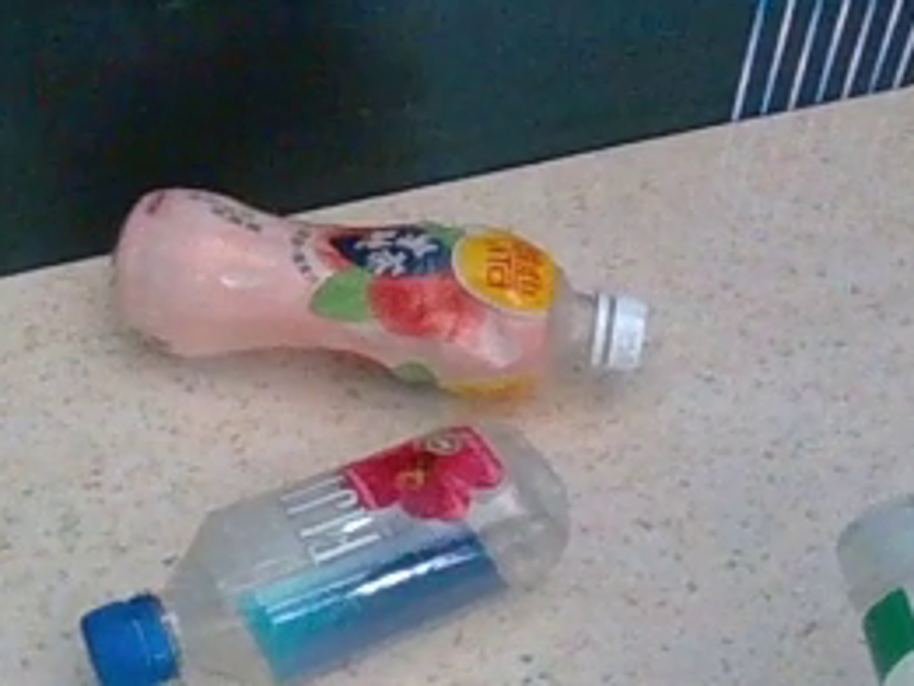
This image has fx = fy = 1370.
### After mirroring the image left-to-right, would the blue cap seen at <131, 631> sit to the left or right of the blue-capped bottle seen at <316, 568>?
right

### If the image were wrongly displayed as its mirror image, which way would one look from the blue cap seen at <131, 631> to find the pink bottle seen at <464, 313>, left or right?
left

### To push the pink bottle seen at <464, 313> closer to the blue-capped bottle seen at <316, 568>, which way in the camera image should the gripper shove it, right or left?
left

